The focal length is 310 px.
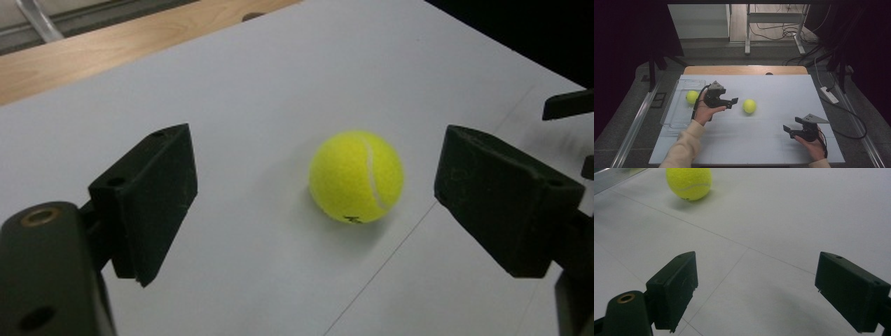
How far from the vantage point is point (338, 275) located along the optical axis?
0.21m

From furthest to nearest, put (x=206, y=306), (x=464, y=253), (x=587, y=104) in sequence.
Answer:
(x=587, y=104) > (x=464, y=253) > (x=206, y=306)

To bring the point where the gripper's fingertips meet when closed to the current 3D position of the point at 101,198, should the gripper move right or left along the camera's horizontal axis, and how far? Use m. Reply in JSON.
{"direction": "left", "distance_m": 0.047}

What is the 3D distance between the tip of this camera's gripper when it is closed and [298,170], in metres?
0.15

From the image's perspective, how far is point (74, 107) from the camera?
0.26 meters

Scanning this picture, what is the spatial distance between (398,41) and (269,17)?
172 millimetres

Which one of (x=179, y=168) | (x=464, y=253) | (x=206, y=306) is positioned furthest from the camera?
(x=464, y=253)

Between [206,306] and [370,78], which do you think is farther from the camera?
[370,78]

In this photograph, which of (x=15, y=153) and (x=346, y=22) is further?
(x=346, y=22)

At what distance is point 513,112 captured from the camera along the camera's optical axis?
0.35 metres

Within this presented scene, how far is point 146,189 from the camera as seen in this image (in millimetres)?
73

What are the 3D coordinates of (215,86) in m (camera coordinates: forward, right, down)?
(0.300, -0.081, -0.081)

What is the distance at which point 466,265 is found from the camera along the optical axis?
0.23 meters

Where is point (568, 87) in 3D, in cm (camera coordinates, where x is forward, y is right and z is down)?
(40.0, 36.0, -10.7)

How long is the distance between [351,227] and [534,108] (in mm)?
301

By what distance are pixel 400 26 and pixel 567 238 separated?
0.43 metres

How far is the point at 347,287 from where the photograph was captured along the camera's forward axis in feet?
0.68

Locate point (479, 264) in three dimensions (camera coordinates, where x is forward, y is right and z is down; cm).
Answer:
(23.3, 14.1, 7.4)

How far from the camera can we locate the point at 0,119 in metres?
0.24

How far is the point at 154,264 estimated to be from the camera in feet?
0.25

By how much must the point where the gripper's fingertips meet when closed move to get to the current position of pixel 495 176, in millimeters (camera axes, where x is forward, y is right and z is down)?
(-30, 46, 7)

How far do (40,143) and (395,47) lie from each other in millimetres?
391

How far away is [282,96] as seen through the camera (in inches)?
12.03

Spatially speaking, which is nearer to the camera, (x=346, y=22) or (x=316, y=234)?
(x=316, y=234)

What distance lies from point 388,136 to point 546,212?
235 mm

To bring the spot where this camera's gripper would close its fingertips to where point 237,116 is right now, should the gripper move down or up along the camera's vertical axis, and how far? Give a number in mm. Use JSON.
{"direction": "up", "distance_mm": 43}

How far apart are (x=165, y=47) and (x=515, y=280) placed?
416mm
